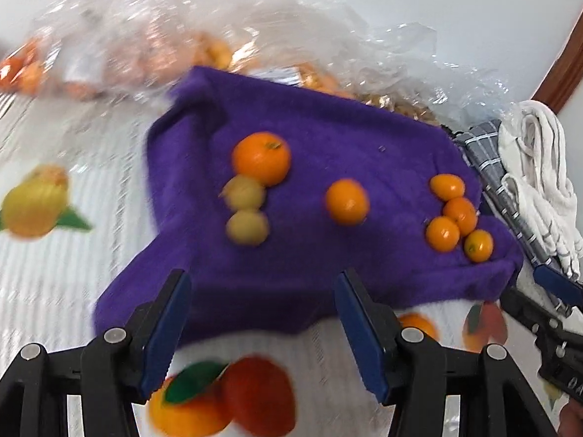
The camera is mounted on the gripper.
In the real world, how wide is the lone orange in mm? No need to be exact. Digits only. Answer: 35
